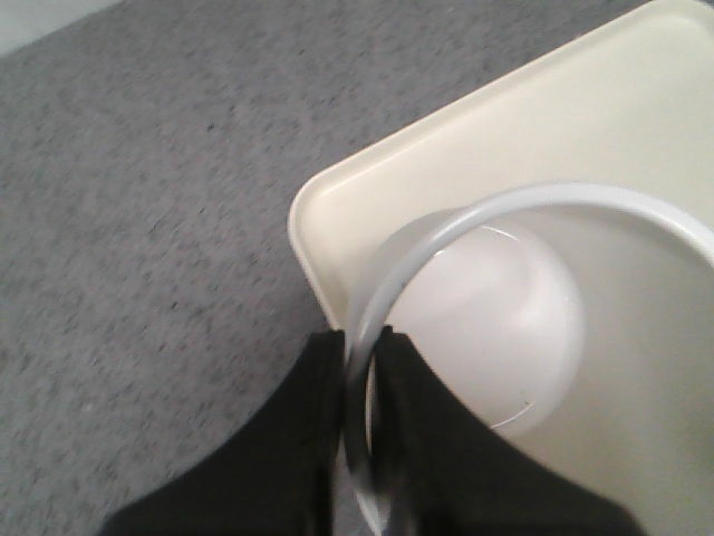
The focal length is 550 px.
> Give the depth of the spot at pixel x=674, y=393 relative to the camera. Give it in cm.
Its depth is about 15.5 cm.
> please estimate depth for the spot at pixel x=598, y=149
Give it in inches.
It's 13.5 in away.
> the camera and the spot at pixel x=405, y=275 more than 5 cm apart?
yes
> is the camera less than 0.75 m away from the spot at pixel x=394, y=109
yes
